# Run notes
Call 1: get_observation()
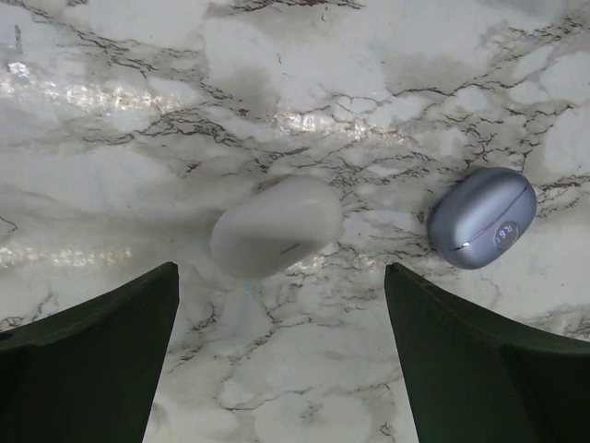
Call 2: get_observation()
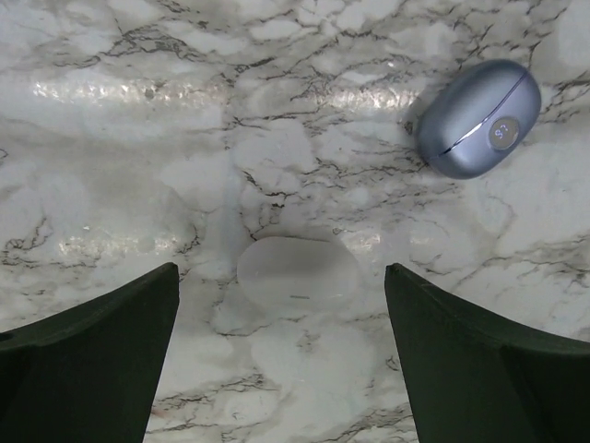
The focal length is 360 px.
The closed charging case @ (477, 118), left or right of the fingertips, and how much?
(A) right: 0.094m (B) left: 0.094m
A

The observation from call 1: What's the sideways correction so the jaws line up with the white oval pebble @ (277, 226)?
Left: 0.003m.

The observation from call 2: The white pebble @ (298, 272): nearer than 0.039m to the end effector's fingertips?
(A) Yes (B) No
B

